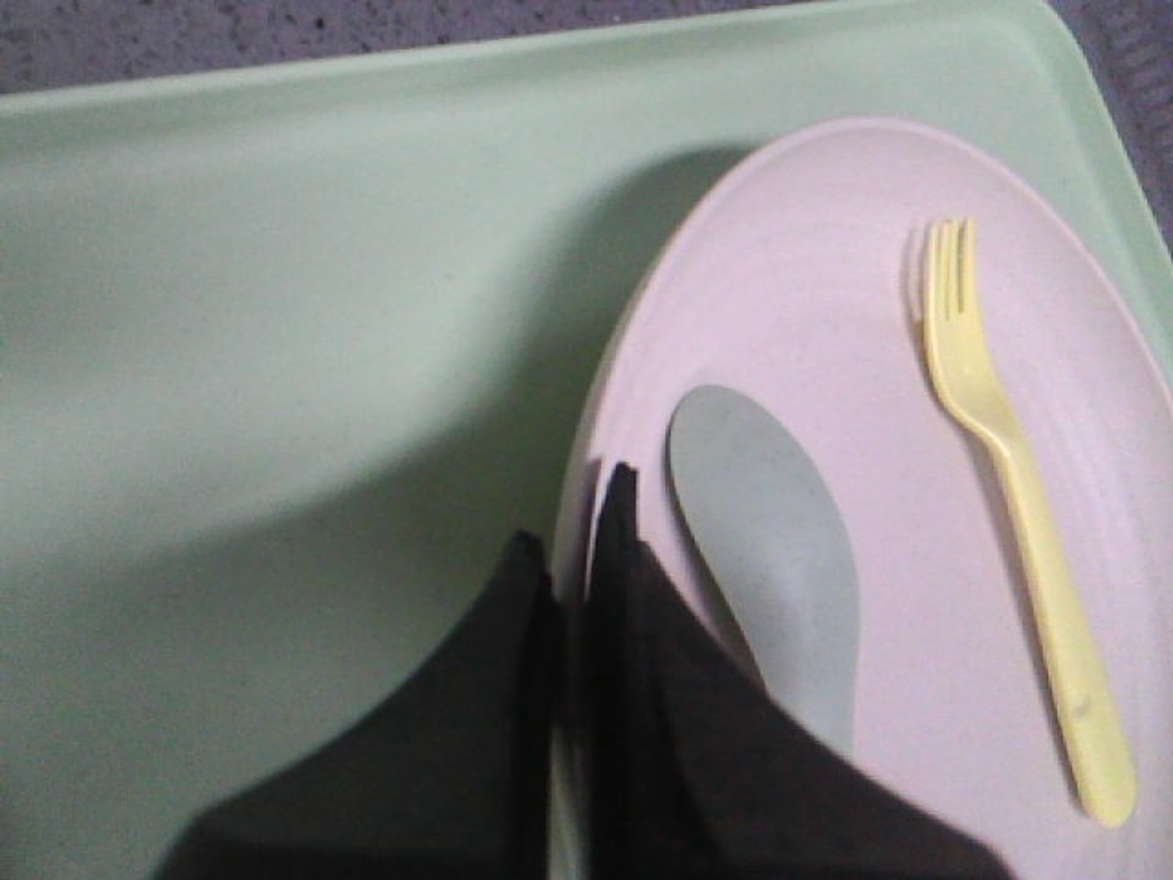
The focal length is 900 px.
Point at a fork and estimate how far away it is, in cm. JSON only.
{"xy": [963, 374], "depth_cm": 23.8}
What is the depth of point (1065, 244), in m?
0.243
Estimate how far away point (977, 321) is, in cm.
23.9
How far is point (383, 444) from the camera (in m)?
0.163
